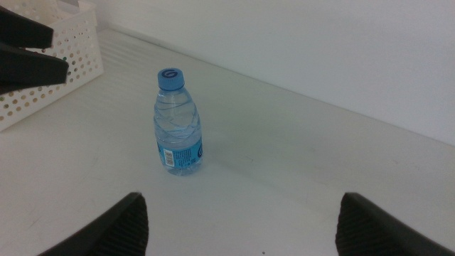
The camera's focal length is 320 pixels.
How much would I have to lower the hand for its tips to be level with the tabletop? 28.1 centimetres.
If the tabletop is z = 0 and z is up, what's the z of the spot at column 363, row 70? 8.5 centimetres.
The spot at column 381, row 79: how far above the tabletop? 7.9 centimetres.
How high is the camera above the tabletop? 38.5 centimetres.
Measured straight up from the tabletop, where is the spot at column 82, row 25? 12.1 centimetres.
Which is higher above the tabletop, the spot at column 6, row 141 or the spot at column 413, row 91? The spot at column 413, row 91.
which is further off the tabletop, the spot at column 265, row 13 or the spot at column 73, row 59 The spot at column 265, row 13.
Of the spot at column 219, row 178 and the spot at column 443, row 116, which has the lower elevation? The spot at column 219, row 178.
